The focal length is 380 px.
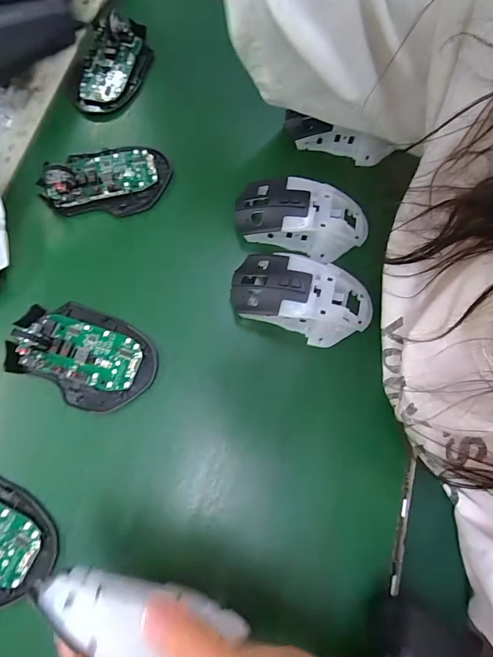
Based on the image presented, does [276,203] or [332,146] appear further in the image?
[332,146]

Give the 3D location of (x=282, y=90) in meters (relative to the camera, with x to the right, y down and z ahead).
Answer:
(0.029, -0.191, 0.301)

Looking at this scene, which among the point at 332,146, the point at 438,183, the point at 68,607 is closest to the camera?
the point at 68,607

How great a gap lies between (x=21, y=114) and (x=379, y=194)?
1.187 feet

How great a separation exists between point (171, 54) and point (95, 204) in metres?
0.209

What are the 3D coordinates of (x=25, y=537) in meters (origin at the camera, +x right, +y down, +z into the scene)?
(-0.154, 0.145, 0.261)

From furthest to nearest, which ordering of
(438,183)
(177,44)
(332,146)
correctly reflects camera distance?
(177,44) → (332,146) → (438,183)

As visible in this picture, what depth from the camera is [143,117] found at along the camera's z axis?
1.497ft

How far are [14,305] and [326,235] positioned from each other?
27.5 cm

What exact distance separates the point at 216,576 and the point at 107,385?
163 mm

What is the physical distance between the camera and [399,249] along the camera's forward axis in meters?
0.246

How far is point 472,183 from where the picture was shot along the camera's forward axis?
0.641 feet

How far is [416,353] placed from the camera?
24.0 cm

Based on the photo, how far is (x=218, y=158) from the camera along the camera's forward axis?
50.6 centimetres

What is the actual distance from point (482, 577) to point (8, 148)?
51.5cm

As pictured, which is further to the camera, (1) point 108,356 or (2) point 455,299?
(1) point 108,356

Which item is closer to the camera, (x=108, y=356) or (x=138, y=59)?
(x=108, y=356)

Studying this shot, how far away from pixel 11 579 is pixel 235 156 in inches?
19.55

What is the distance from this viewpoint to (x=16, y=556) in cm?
25.8

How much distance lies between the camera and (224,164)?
0.512 meters

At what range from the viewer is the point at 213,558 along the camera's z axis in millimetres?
283

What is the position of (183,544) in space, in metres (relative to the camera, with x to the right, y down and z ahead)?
(-0.048, 0.164, 0.285)

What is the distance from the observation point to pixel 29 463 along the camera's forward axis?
0.943 ft
